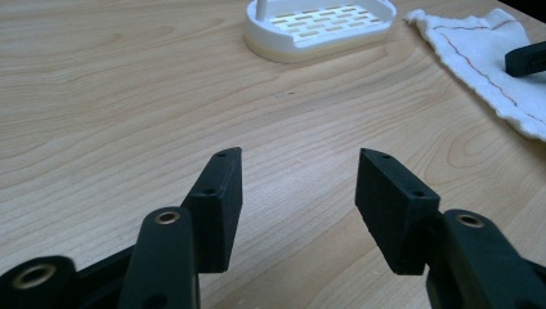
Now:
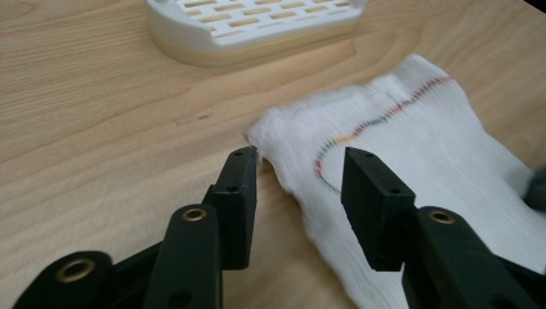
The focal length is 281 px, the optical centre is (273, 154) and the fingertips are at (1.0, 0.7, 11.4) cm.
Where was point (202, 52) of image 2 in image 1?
[286, 52]
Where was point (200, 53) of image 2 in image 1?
[284, 53]
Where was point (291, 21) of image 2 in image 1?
[341, 32]
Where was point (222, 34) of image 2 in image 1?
[297, 40]
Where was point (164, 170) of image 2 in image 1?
[274, 122]
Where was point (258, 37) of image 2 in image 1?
[321, 43]
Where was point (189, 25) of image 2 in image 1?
[279, 33]
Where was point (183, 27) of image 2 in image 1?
[275, 35]
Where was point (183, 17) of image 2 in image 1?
[275, 28]
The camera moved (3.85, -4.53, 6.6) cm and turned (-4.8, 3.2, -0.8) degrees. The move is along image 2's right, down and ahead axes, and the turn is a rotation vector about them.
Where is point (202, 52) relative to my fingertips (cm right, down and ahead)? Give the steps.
In image 1: (286, 52)
Lens distortion: small
Without the rotation = (286, 52) rotated by (4.8, -3.2, 0.8) degrees = (272, 25)
Disparity in x = 272 - 202 = 70 px
Pixels from centre = 272 - 273 = -1 px
Depth = (focal length * move right - pixels from centre * move ahead) / disparity = (281 * 3.85 - (-1) * 6.6) / 70 = (1081.85 - (-6.6)) / 70 = 1088.45 / 70 = 15.5 cm
Right of the camera = (x - centre x) * depth / focal length = (202 - 273) * 15.5 / 281 = -3.9 cm
Down from the camera = (y - centre y) * depth / focal length = (52 - 154) * 15.5 / 281 = -5.6 cm
From the fingertips = (right, down, depth) - fingertips = (-3.9, -5.6, 15.5) - (1.0, 0.7, 11.4) = (-4.9, -6.3, 4.1) cm
Between the fingers? no
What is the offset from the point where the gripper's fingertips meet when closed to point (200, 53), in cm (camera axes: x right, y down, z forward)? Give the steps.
In image 1: (284, 53)
Lens distortion: small
Without the rotation = (284, 53) rotated by (4.8, -3.2, 0.8) degrees = (270, 26)
Disparity in x = 270 - 200 = 70 px
Pixels from centre = 270 - 273 = -3 px
Depth = (focal length * move right - pixels from centre * move ahead) / disparity = (281 * 3.85 - (-3) * 6.6) / 70 = (1081.85 - (-19.8)) / 70 = 1101.65 / 70 = 15.7 cm
Right of the camera = (x - centre x) * depth / focal length = (200 - 273) * 15.7 / 281 = -4.1 cm
Down from the camera = (y - centre y) * depth / focal length = (53 - 154) * 15.7 / 281 = -5.6 cm
From the fingertips = (right, down, depth) - fingertips = (-4.1, -5.6, 15.7) - (1.0, 0.7, 11.4) = (-5.1, -6.3, 4.3) cm
Between the fingers? no
